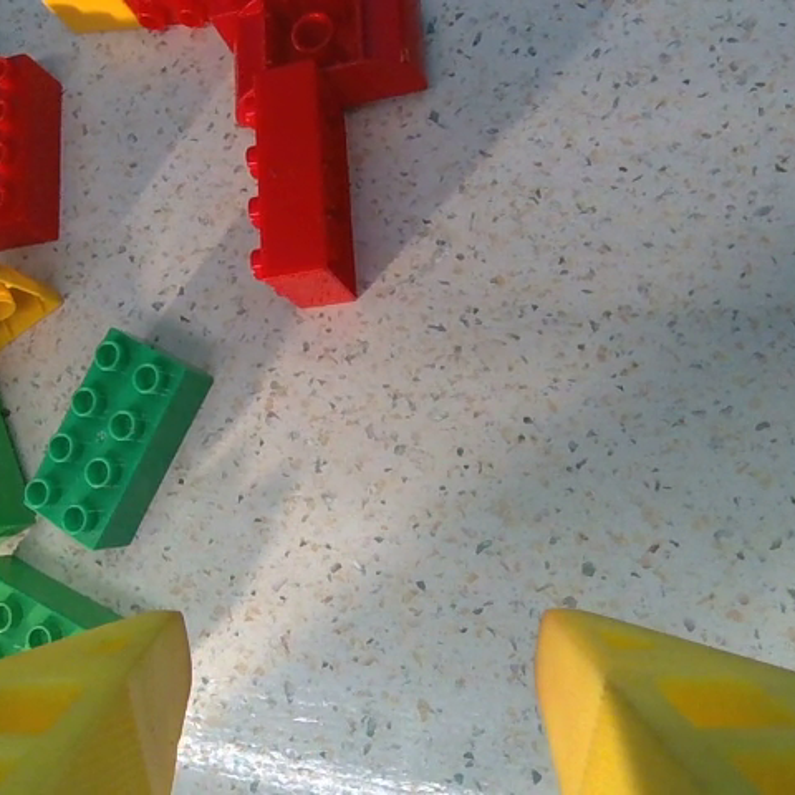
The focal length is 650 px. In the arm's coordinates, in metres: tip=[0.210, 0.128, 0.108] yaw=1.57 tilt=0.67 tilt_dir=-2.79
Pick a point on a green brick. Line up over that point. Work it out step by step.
Green brick: pixel (134, 406)
Where the gripper would land: (450, 578)
Offset right in the image ≈ -0.092 m
Offset up in the image ≈ 0.051 m
Image right, in the arm's axes = (cos(yaw), sin(yaw)) = (cos(1.57), sin(1.57)) = (0.001, 1.000)
Image up, in the arm's axes = (-sin(yaw), cos(yaw)) = (-1.000, 0.001)
Move = offset right * image right + offset up * image up = -0.092 * (0.001, 1.000) + 0.051 * (-1.000, 0.001) = (-0.051, -0.092) m
Target = tip + move = (0.210, 0.128) + (-0.051, -0.092) = (0.159, 0.036) m
Distance to move = sqrt((-0.051)^2 + (-0.092)^2) = 0.105 m
Already lined up (within 0.02 m)? 0.105 >= 0.02, so no
